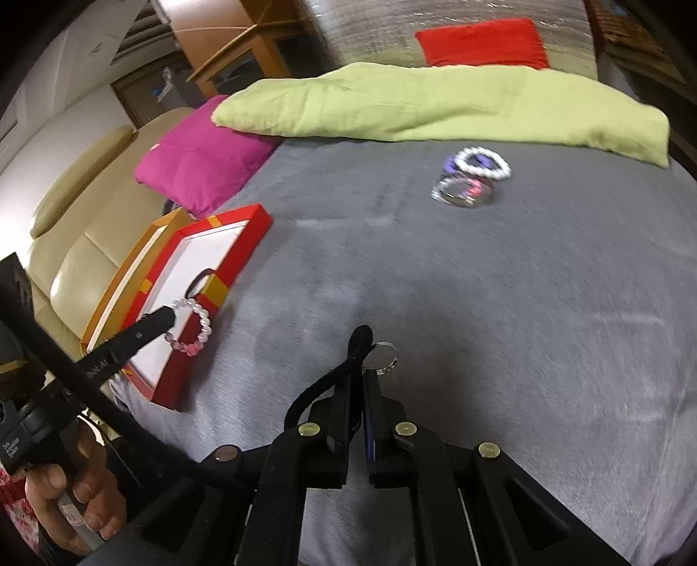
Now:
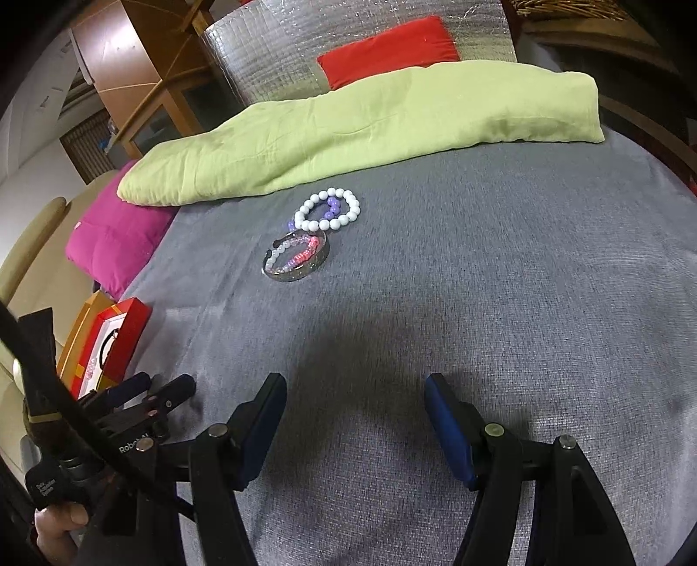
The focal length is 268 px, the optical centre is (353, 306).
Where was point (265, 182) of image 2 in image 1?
[397, 130]
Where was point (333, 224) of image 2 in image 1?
[496, 174]
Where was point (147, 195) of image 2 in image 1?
[256, 121]
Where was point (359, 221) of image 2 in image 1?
[511, 177]
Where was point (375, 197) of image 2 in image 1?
[516, 164]
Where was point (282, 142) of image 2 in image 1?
[421, 99]
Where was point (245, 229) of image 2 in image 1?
[384, 164]
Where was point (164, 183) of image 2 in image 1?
[280, 111]
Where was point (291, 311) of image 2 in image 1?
[477, 227]
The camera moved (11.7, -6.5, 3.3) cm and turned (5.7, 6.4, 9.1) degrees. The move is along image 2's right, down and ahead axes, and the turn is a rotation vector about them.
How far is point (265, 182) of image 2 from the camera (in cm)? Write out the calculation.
Same point in image 1: (397, 130)
Lens distortion: too large to triangulate
Depth by eye ≈ 35.7 cm
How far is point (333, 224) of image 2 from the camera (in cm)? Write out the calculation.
Same point in image 1: (496, 174)
Lens distortion: too large to triangulate
Depth by eye ≈ 22.4 cm
